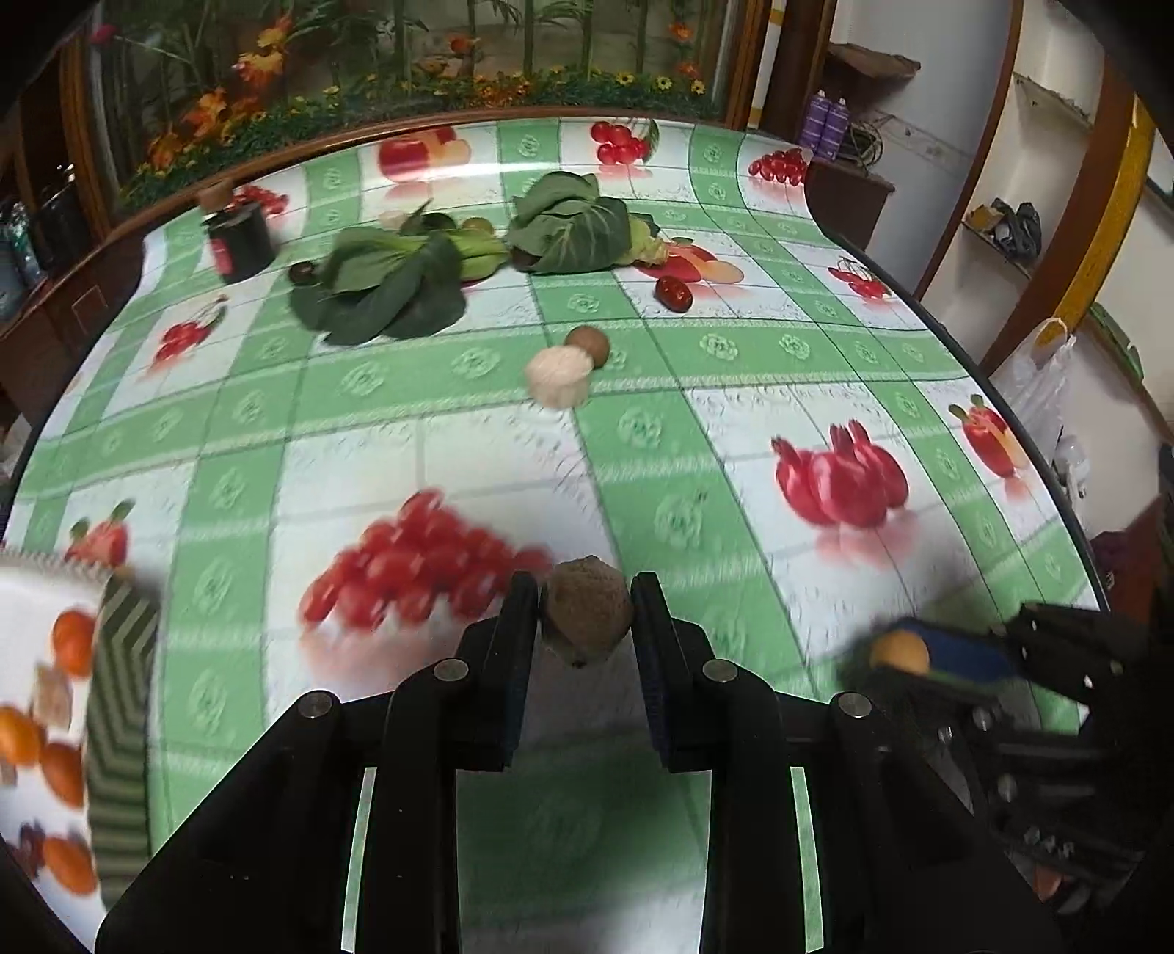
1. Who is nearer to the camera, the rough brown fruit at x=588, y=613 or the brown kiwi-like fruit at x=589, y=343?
The rough brown fruit
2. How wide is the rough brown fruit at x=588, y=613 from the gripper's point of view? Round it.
2 centimeters
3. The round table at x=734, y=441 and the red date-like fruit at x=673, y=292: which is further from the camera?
The red date-like fruit
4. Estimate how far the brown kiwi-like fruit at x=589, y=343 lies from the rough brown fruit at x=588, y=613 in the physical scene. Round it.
14 centimeters
